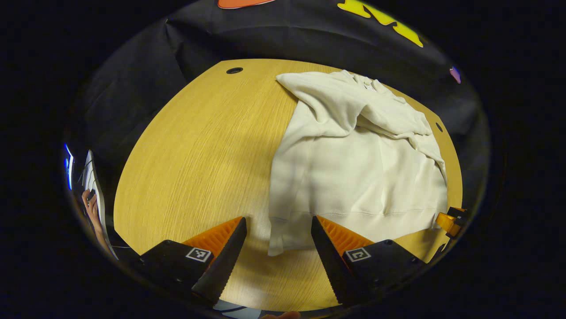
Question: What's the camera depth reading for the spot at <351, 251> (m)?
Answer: Approx. 0.064 m

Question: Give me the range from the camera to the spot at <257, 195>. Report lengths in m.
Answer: Approx. 0.179 m

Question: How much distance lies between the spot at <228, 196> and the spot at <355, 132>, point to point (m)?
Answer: Approx. 0.241 m

